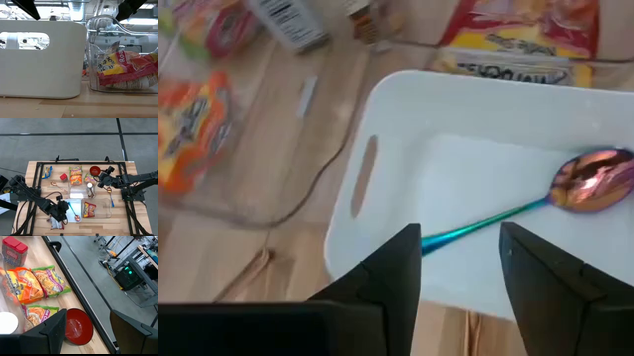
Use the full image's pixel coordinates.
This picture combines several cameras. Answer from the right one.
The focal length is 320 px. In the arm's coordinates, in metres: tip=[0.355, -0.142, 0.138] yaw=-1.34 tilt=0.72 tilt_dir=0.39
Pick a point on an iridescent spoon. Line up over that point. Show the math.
Iridescent spoon: at (564, 193)
Spot straight below the gripper: (476, 271)
Offset right in the image ≈ 0.067 m
Offset up in the image ≈ 0.053 m
Image right, in the arm's axes = (cos(yaw), sin(yaw)) = (cos(-1.34), sin(-1.34)) = (0.229, -0.973)
Image up, in the arm's axes = (-sin(yaw), cos(yaw)) = (0.973, 0.229)
Move = offset right * image right + offset up * image up = 0.067 * (0.229, -0.973) + 0.053 * (0.973, 0.229) = (0.067, -0.053) m
Goal = tip + move = (0.355, -0.142) + (0.067, -0.053) = (0.422, -0.195) m
Distance to move = sqrt(0.067^2 + (-0.053)^2) = 0.085 m
Lined up before the move (within 0.02 m)? 0.085 >= 0.02, so no
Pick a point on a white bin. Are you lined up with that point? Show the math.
White bin: at (384, 109)
Spot straight below the gripper: (476, 271)
Offset right in the image ≈ -0.057 m
Offset up in the image ≈ 0.105 m
Image right, in the arm's axes = (cos(yaw), sin(yaw)) = (cos(-1.34), sin(-1.34)) = (0.229, -0.973)
Image up, in the arm's axes = (-sin(yaw), cos(yaw)) = (0.973, 0.229)
Move = offset right * image right + offset up * image up = -0.057 * (0.229, -0.973) + 0.105 * (0.973, 0.229) = (0.089, 0.080) m
Goal = tip + move = (0.355, -0.142) + (0.089, 0.080) = (0.444, -0.062) m
Distance to move = sqrt(0.089^2 + 0.080^2) = 0.120 m
Lined up (within 0.02 m)? 0.120 >= 0.02, so no
